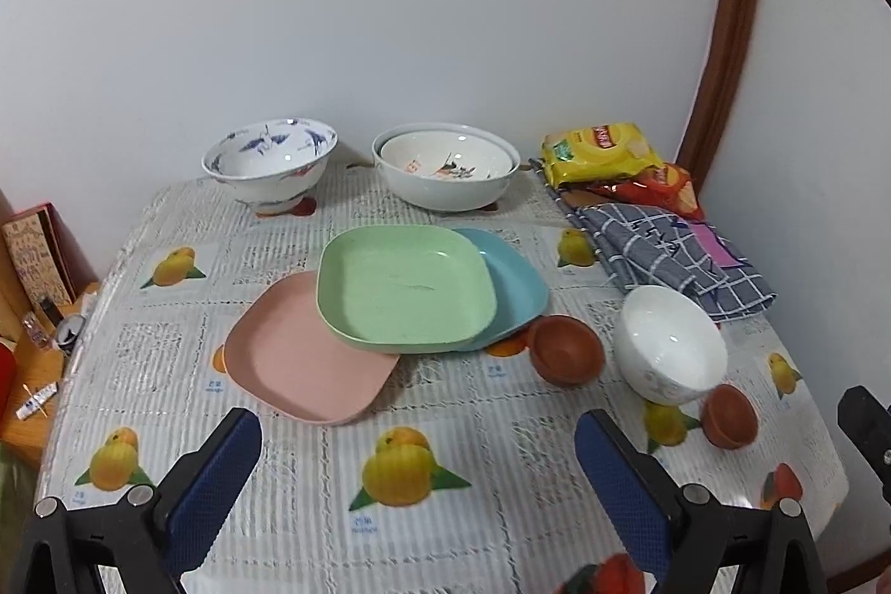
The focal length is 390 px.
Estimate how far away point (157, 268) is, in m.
0.39
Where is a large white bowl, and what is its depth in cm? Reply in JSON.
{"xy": [444, 167], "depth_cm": 55.7}
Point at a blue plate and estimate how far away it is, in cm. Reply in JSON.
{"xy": [521, 293], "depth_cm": 38.7}
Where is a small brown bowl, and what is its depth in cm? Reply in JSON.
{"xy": [567, 353], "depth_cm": 34.3}
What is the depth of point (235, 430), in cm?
9.3
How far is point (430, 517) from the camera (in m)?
0.24
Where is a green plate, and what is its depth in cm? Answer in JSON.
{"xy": [406, 290], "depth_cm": 34.8}
